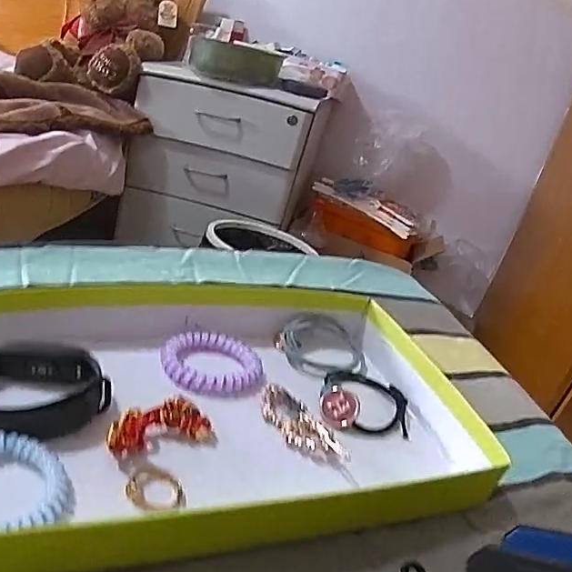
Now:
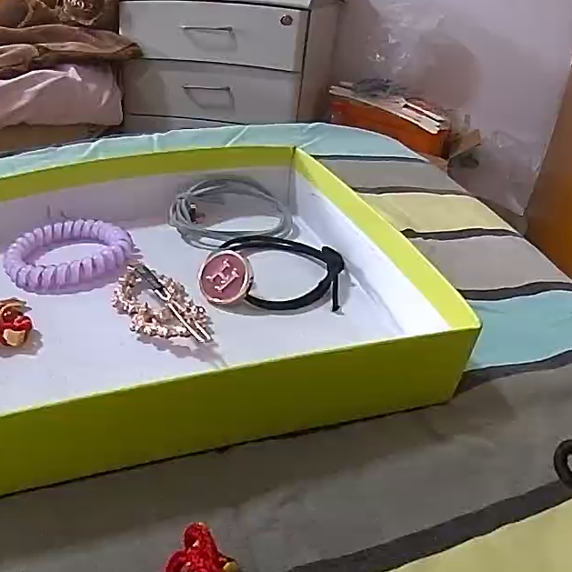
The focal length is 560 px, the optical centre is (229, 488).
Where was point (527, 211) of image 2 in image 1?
[477, 315]
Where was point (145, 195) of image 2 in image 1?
[260, 321]
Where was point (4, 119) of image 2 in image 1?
[25, 176]
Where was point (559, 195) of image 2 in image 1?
[511, 306]
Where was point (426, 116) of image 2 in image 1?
[398, 221]
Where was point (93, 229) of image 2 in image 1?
[225, 345]
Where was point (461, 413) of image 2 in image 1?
[488, 515]
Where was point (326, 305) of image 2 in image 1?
[399, 432]
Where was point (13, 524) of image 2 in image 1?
out of view
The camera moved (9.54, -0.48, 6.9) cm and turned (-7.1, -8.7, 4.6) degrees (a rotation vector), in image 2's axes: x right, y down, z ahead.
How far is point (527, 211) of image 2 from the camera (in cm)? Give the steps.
Match in image 1: (477, 315)
Lens distortion: too large to triangulate
Depth ≈ 126.5 cm
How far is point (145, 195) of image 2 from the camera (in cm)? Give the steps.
Match in image 1: (260, 321)
Lens distortion: too large to triangulate
Depth ≈ 23.2 cm
